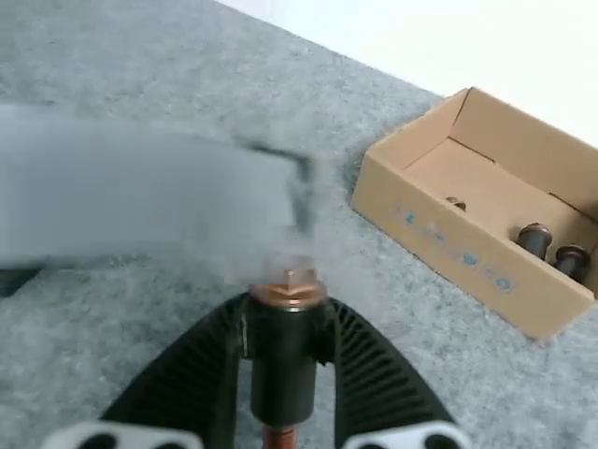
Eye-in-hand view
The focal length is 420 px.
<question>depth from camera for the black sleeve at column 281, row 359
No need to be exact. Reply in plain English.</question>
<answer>Relative to the camera, the black sleeve at column 281, row 359 sits at a depth of 11 centimeters.</answer>
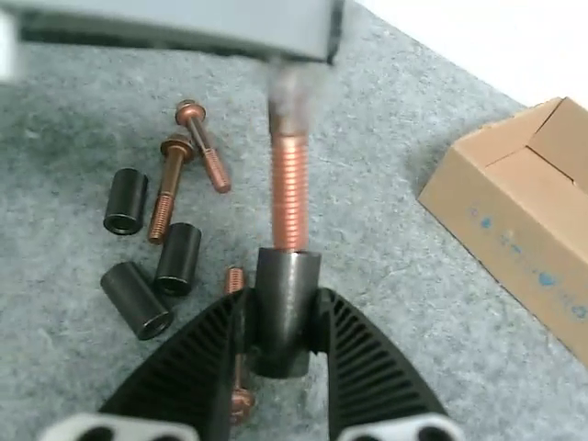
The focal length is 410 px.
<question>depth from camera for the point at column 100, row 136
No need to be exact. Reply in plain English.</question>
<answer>Relative to the camera, the point at column 100, row 136 sits at a depth of 26 centimeters.</answer>
